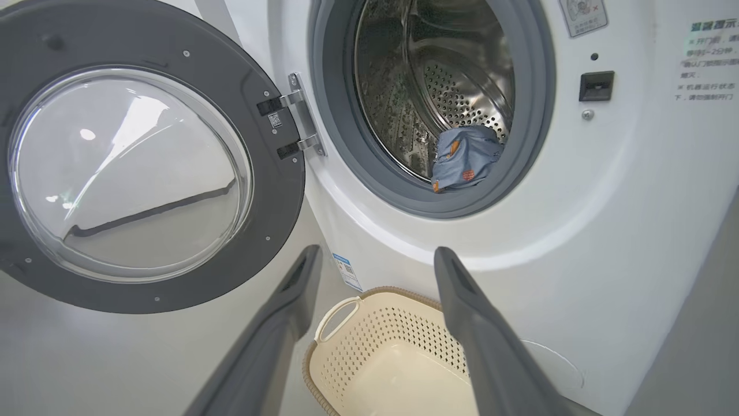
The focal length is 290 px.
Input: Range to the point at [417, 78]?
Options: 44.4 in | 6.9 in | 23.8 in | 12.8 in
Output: 23.8 in
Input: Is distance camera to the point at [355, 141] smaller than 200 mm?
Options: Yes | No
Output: No
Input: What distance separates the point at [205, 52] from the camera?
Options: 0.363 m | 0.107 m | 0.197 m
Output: 0.363 m
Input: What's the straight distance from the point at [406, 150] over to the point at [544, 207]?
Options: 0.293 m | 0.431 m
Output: 0.293 m
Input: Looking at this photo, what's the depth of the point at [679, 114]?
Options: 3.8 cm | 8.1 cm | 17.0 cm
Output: 17.0 cm
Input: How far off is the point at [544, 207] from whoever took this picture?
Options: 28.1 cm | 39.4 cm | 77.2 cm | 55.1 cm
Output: 28.1 cm
